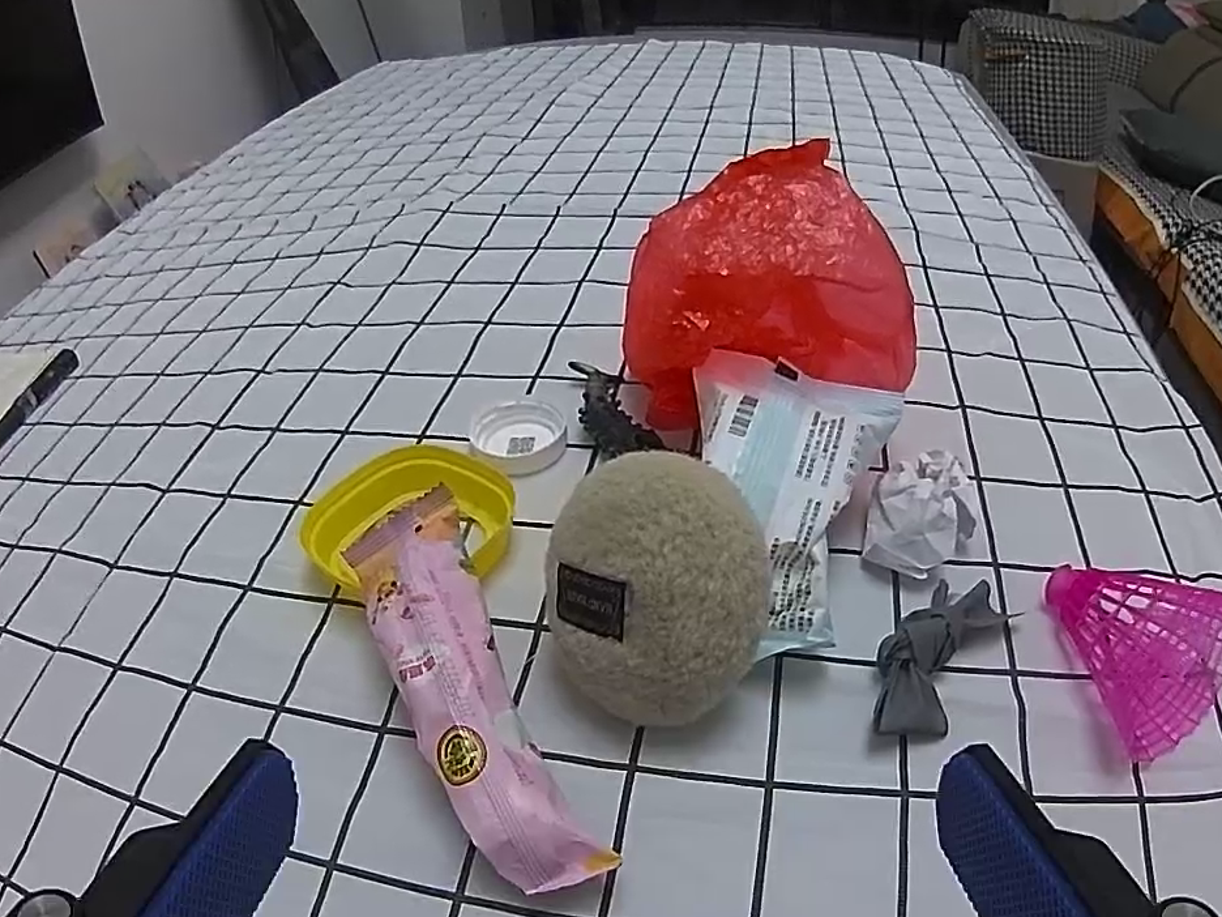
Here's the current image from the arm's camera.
<question>Would a 8.9 centimeters slot accommodate the fuzzy beige ball widthwise?</question>
<answer>Yes.</answer>
<question>Which is closer to the camera if you compare the fuzzy beige ball and the red plastic bag?</question>
<answer>The fuzzy beige ball.</answer>
<question>Given the grey bow and the yellow lid, return the one closer to the camera.</question>
<answer>The grey bow.</answer>
